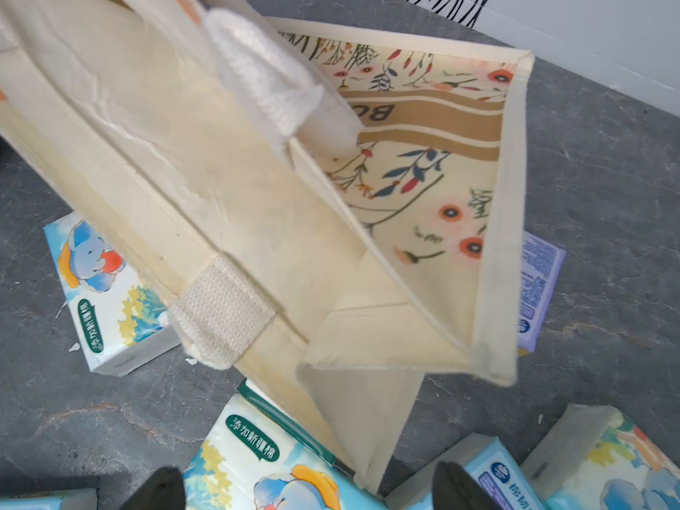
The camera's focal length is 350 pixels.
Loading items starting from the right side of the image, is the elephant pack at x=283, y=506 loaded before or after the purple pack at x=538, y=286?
after
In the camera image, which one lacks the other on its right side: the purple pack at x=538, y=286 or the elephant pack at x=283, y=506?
the purple pack
